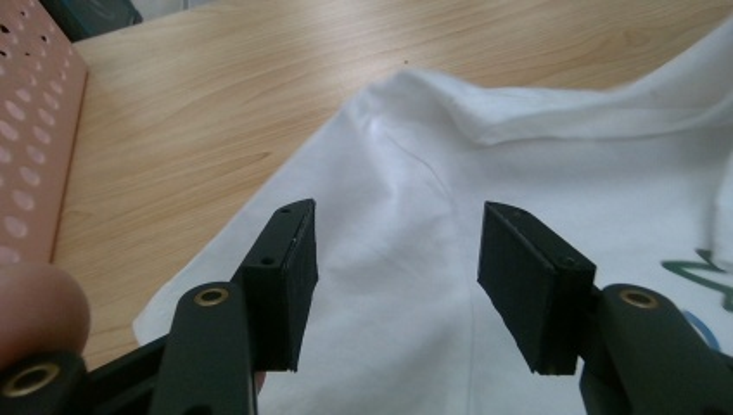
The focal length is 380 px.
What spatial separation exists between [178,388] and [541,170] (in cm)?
15.5

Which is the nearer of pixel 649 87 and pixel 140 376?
pixel 140 376

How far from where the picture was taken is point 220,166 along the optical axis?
191mm

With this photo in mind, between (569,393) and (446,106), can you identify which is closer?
(569,393)

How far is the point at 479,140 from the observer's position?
175 mm

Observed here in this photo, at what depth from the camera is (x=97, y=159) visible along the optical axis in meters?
0.208

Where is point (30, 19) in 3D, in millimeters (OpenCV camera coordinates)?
(-192, -107, 213)

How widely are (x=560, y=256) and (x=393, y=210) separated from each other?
9.8cm

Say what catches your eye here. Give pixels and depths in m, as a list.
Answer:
- white cloth [415, 191]: 0.165 m

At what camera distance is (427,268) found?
0.471 feet

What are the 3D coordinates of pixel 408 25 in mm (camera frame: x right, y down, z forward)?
(27, -116, 237)

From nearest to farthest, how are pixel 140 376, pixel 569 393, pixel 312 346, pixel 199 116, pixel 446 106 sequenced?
1. pixel 140 376
2. pixel 569 393
3. pixel 312 346
4. pixel 446 106
5. pixel 199 116

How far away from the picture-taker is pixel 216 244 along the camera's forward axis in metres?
0.164

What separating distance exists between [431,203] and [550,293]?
0.098 m

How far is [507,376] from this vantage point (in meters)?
0.119

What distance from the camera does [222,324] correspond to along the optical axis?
0.063 m

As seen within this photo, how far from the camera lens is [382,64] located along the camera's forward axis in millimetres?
218

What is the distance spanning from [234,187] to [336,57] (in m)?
0.105
